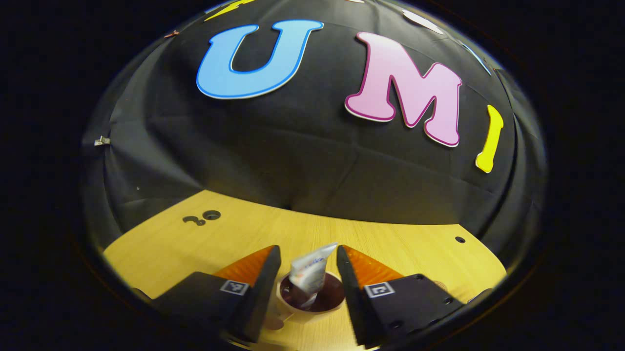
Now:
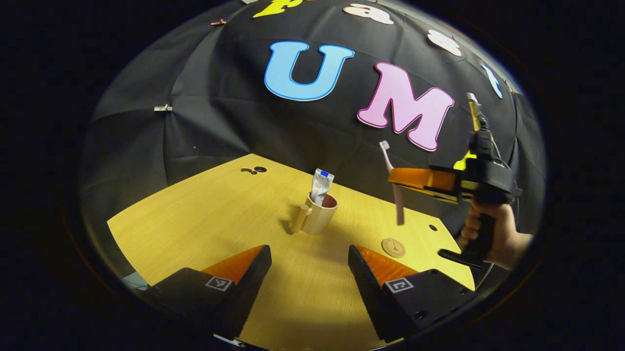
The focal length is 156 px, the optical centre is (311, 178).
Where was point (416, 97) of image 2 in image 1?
[422, 74]
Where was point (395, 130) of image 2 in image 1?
[408, 123]
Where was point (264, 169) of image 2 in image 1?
[218, 214]
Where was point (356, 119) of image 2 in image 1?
[345, 111]
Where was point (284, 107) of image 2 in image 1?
[229, 116]
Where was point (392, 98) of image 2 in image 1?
[393, 75]
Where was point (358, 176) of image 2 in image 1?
[360, 203]
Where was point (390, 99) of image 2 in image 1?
[391, 77]
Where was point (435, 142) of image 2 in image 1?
[456, 134]
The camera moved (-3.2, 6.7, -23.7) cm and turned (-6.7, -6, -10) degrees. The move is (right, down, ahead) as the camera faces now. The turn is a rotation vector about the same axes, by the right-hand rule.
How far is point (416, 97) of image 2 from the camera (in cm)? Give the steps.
Match in image 1: (422, 74)
Lens distortion: too large to triangulate
Depth: about 39.4 cm
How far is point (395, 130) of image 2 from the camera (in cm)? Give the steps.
Match in image 1: (408, 123)
Lens distortion: too large to triangulate
Depth: about 48.7 cm
